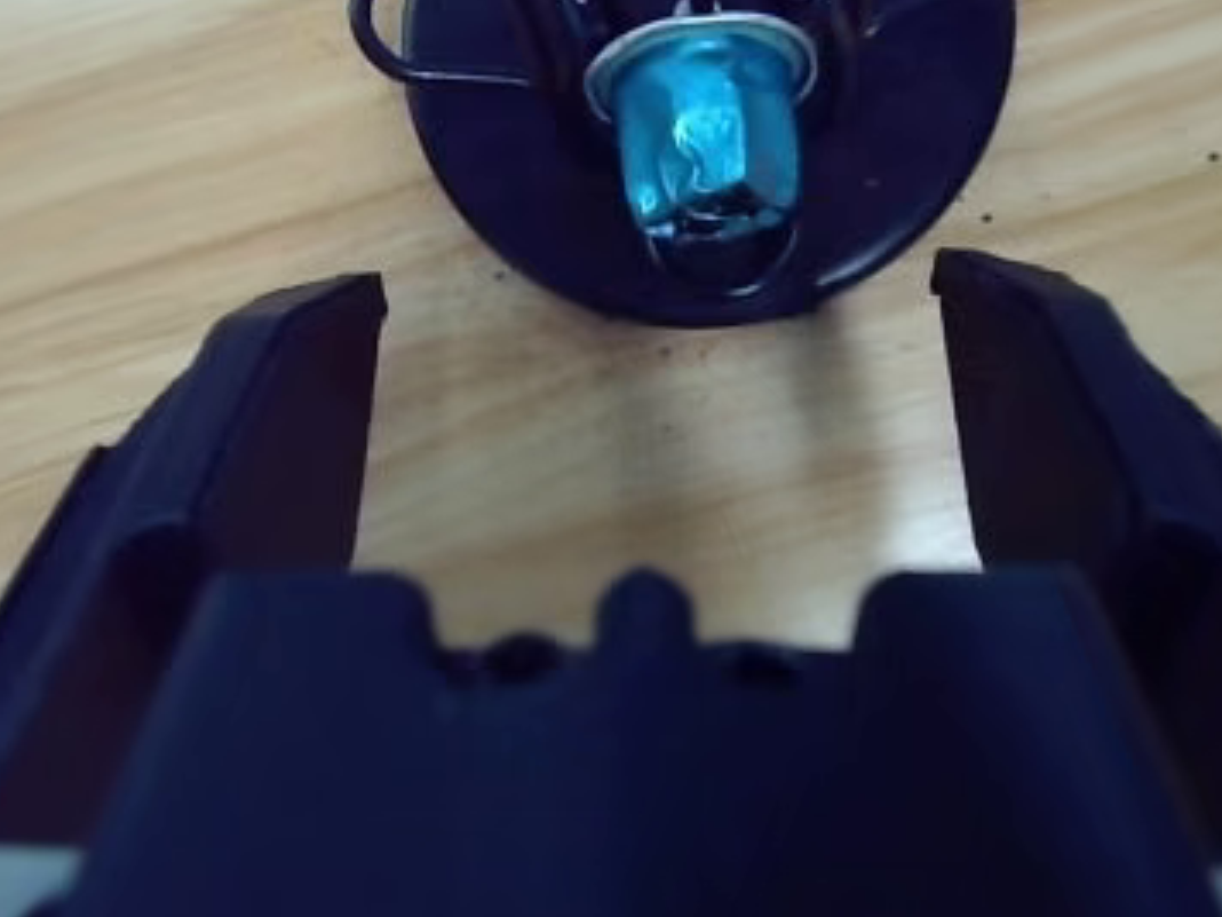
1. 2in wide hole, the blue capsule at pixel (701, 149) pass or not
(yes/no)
yes
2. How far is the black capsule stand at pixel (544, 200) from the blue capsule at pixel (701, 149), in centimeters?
~4.5cm
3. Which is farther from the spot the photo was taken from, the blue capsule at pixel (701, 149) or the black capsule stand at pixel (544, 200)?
the black capsule stand
